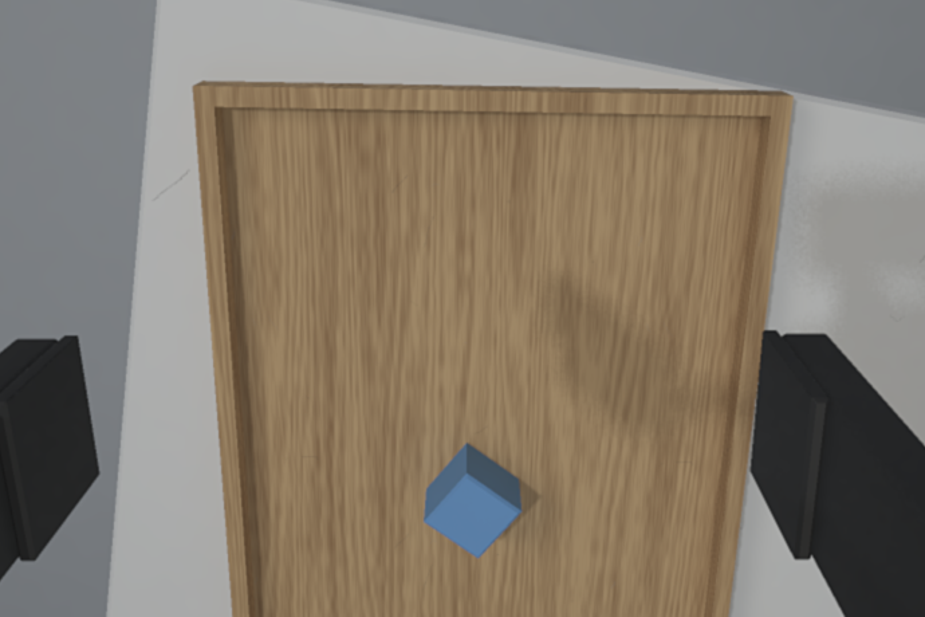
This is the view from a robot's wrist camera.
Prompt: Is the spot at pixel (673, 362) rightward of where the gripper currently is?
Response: yep

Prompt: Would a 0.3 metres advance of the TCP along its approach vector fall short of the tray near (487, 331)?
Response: nope

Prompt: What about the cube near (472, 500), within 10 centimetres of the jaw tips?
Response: nope

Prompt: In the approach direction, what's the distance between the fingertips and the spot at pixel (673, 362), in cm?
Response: 24.0 centimetres

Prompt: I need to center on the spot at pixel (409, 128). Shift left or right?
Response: left

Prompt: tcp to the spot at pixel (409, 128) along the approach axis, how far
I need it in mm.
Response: 237 millimetres

